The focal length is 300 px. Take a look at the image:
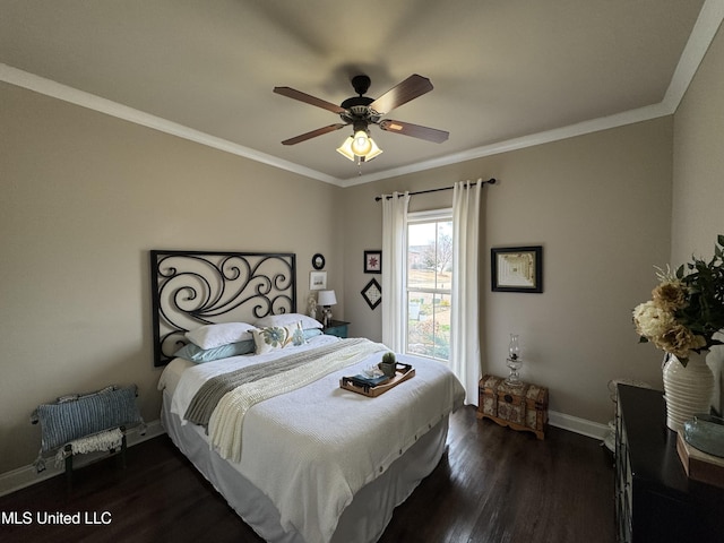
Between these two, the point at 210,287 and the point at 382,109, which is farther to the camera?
the point at 210,287

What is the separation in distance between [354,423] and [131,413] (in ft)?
6.15

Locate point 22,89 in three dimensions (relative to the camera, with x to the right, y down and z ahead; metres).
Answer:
(-2.25, -1.20, 1.95)

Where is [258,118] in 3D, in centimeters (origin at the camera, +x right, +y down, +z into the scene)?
(-87, -129, 249)

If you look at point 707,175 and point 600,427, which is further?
point 600,427

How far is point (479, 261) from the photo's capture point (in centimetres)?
313

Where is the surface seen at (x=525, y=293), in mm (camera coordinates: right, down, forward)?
(1607, 217, 2900)

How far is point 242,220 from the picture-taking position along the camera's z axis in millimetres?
3203

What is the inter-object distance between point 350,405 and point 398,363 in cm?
70

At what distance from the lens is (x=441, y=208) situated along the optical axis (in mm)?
3441

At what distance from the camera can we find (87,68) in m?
1.87

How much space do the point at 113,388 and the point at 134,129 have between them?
2.10 metres

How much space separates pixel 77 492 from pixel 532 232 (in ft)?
13.4

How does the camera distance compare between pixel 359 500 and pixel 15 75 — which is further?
pixel 15 75

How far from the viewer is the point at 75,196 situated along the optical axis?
7.14 feet

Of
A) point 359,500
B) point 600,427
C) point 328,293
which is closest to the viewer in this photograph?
point 359,500

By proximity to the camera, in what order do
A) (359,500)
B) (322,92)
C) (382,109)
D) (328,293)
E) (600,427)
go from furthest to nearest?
(328,293), (600,427), (322,92), (382,109), (359,500)

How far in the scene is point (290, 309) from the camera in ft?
12.1

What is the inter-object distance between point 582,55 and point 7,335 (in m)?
3.99

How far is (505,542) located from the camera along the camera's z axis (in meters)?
1.62

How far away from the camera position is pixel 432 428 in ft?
7.02

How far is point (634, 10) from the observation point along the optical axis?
1.42 meters

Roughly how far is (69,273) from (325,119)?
89.2 inches
